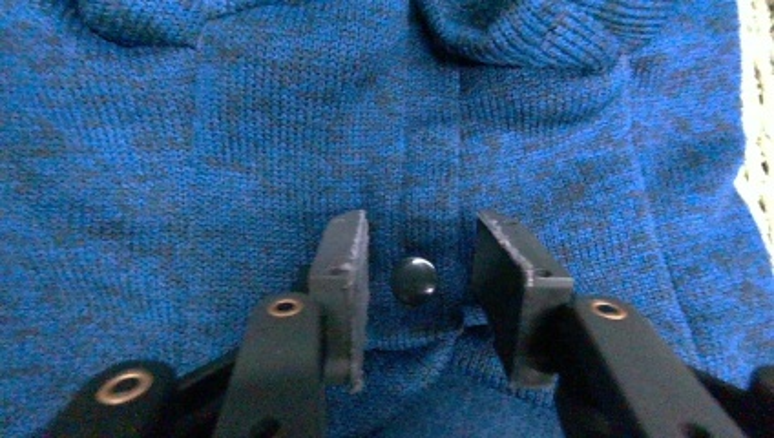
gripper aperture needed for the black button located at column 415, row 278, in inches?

Approximately 0.5 in.

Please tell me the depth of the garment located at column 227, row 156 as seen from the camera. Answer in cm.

Approximately 10.1 cm.

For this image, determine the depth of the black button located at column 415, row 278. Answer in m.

Approximately 0.106 m.

